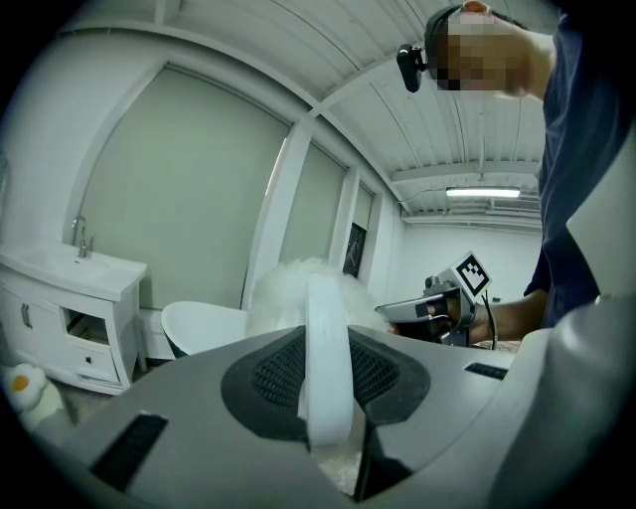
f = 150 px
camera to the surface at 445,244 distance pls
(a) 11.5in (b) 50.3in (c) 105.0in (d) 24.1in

(c) 105.0in

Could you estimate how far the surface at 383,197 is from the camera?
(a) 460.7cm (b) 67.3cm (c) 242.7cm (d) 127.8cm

(c) 242.7cm

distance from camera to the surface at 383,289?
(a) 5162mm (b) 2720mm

(b) 2720mm

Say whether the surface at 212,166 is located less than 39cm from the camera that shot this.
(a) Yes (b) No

(b) No

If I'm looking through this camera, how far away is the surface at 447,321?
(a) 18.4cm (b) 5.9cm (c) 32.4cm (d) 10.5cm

(a) 18.4cm

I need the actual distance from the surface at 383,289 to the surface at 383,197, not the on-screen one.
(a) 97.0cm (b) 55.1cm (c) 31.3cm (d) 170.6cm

(d) 170.6cm

